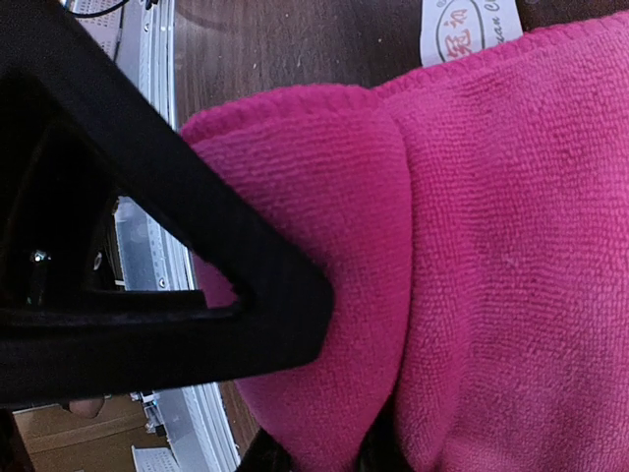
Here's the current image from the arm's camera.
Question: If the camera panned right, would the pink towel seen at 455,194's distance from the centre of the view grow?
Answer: no

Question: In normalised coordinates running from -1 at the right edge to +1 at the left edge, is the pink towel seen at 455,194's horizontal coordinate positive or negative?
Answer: negative

